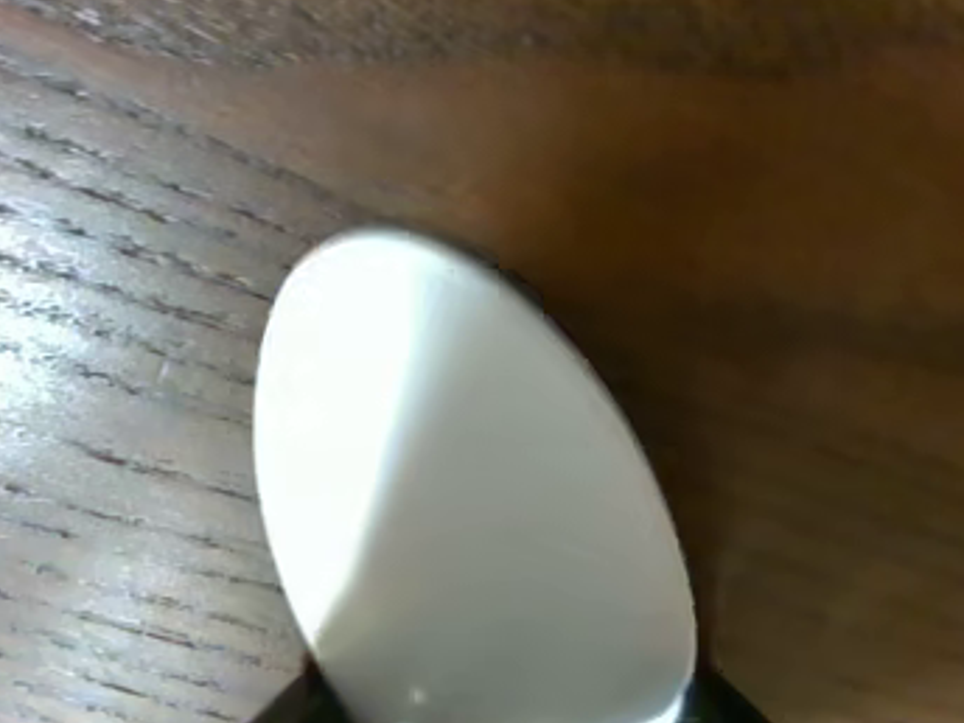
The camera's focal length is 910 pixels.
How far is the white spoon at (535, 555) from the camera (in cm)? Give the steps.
Real size ≈ 3.6 cm
Opposite edges: (321, 663), (660, 494)
Size in pixels = √((660 - 321)² + (663 - 494)²) = 379 px
Depth = focal length × real size / size in pixels = 910 × 3.6 / 379 = 8.6 cm
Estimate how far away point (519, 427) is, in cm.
7.5
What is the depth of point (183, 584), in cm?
9.0
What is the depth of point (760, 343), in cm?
7.8
